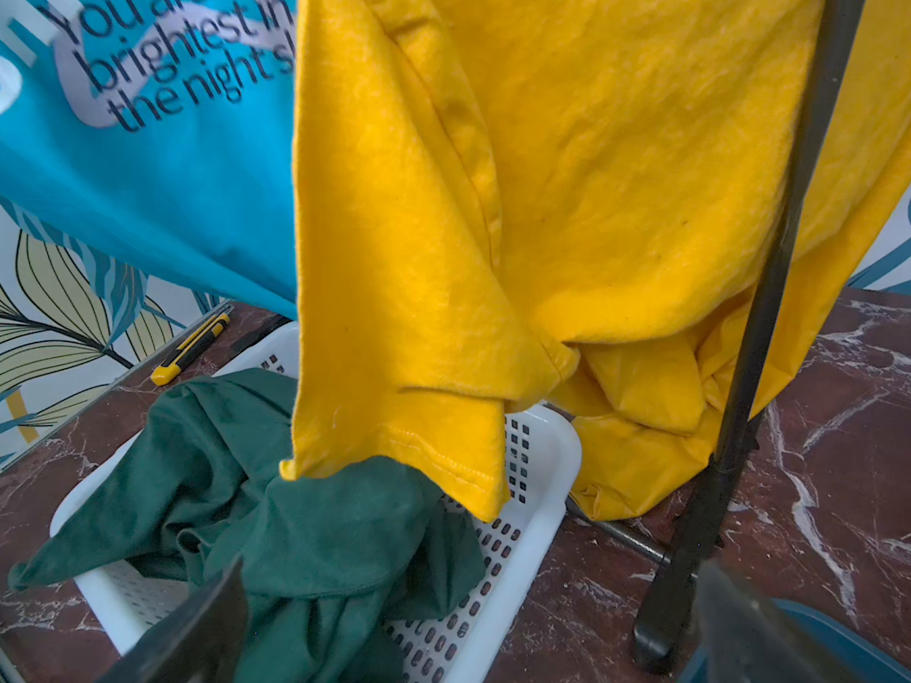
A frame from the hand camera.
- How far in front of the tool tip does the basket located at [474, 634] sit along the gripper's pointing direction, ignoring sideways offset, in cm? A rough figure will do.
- Roughly 9 cm.
